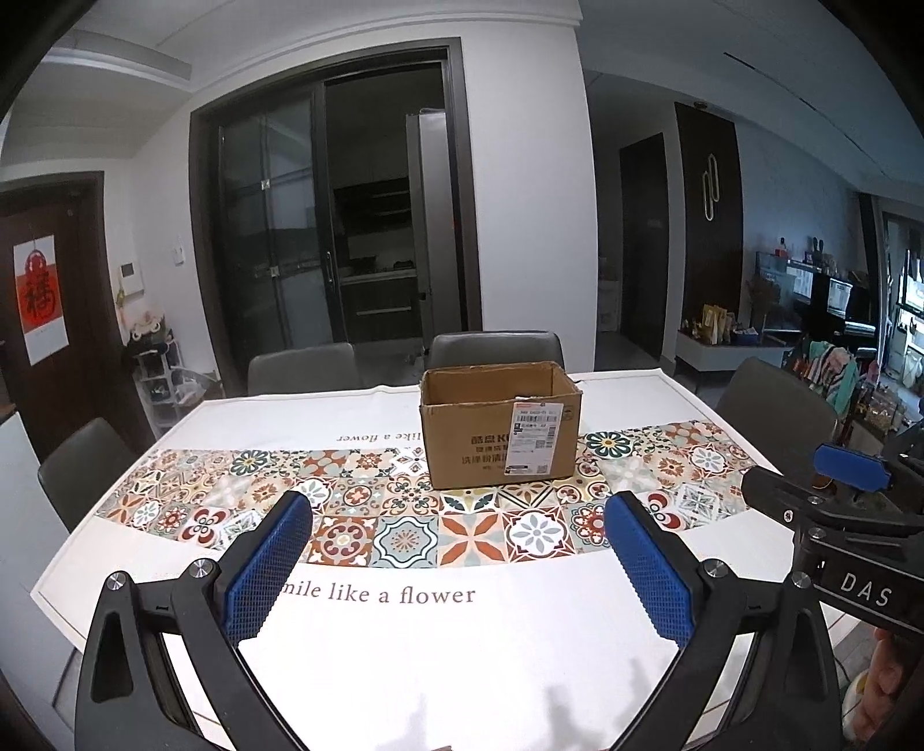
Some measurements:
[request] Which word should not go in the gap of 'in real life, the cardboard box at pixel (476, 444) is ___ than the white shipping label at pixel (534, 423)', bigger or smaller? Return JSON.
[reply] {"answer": "smaller"}
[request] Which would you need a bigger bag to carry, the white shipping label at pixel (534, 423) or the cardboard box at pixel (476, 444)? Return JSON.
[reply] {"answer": "the cardboard box"}
